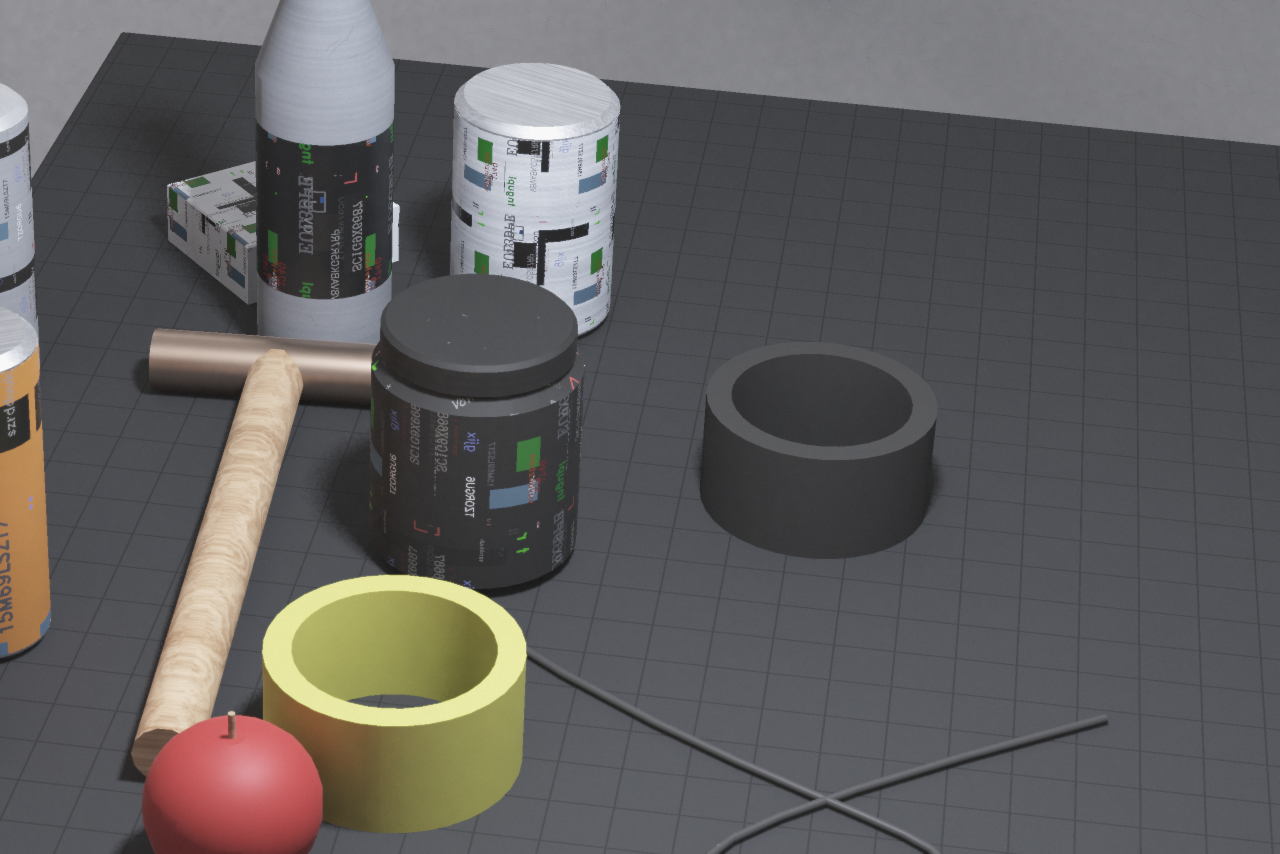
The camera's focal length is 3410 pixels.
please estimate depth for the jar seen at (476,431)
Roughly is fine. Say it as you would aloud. one hundred thirty-three centimetres
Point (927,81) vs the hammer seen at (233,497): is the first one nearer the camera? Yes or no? no
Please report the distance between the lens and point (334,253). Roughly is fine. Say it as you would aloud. one hundred forty-eight centimetres
